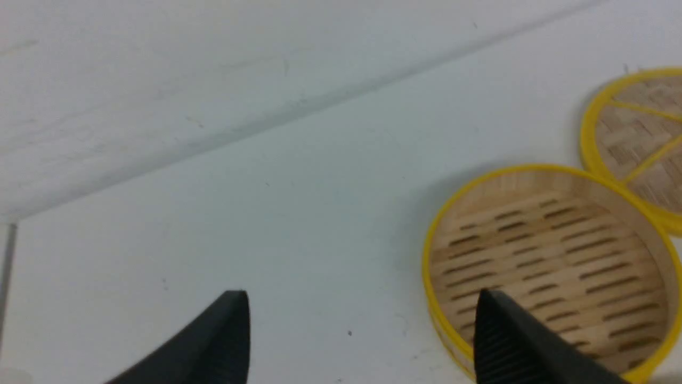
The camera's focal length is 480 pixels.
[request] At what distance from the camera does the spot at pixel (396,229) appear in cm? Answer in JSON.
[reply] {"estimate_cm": 57.5}
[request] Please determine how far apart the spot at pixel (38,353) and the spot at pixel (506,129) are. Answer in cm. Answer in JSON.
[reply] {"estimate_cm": 64.6}
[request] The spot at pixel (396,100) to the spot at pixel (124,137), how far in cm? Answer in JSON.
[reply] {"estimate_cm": 38.4}
